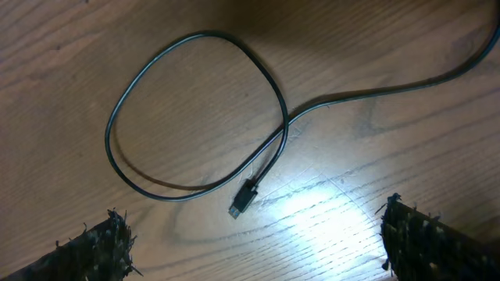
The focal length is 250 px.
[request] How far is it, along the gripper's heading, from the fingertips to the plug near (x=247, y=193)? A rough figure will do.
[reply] 14 cm
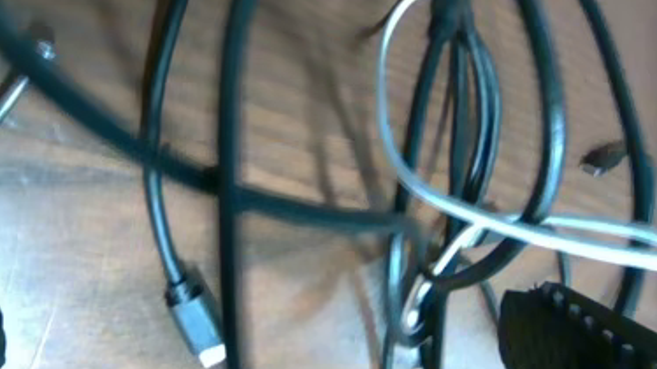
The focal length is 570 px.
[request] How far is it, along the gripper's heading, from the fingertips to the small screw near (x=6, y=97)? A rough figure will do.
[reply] 5 cm
